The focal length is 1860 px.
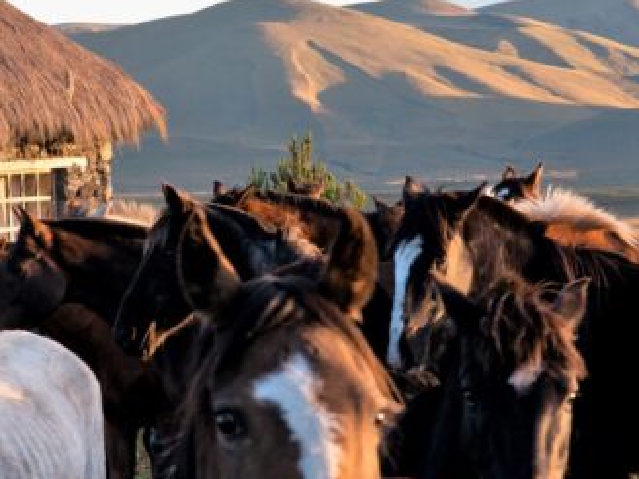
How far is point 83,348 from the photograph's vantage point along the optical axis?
12.3 meters

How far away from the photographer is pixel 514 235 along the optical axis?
8745 mm

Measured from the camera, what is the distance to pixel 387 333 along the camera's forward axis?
9957 mm

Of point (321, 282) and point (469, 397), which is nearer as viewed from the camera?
point (321, 282)

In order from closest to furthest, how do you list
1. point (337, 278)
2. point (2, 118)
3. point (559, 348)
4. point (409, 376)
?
point (337, 278) < point (559, 348) < point (409, 376) < point (2, 118)

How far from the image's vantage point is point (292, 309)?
13.8 ft

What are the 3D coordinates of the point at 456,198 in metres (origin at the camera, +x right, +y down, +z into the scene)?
(0.63, -0.19, 8.62)

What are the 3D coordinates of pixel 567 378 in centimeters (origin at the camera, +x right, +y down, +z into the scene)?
(83, 46, 626)

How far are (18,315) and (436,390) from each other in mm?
4128

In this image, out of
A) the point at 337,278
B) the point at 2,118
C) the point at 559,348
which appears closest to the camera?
the point at 337,278

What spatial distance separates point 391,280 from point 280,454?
260 inches

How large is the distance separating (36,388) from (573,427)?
235 cm

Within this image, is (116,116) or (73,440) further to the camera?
(116,116)

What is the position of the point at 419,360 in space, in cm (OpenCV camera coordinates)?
(46, 56, 859)

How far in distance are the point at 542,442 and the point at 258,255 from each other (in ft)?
7.56

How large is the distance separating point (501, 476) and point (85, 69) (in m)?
21.8

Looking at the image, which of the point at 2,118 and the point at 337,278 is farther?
the point at 2,118

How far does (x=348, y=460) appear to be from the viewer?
3968 millimetres

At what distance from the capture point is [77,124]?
25709 mm

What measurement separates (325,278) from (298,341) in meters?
0.30

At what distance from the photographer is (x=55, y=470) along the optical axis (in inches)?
297

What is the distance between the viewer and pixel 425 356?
8.56 m

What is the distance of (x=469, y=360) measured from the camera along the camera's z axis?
21.2ft
